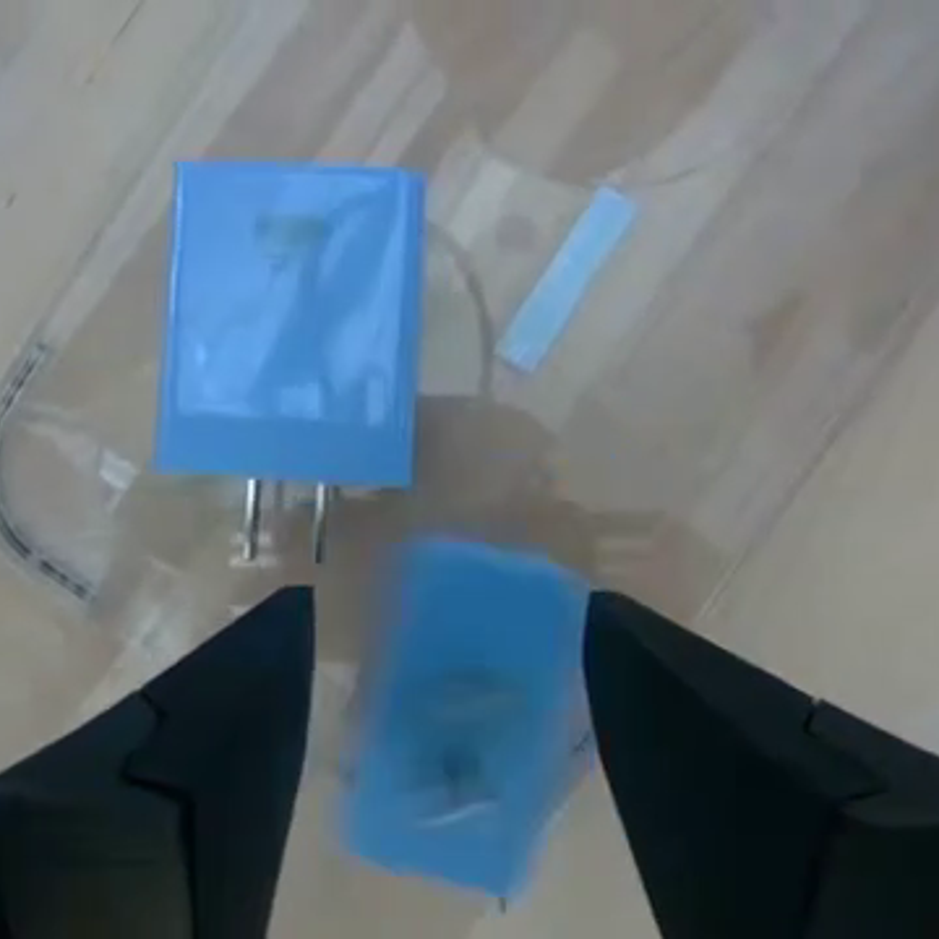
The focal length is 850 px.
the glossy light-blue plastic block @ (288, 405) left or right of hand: left
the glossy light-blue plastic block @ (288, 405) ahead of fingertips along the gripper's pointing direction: 43 mm
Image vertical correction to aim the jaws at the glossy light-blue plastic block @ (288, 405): up
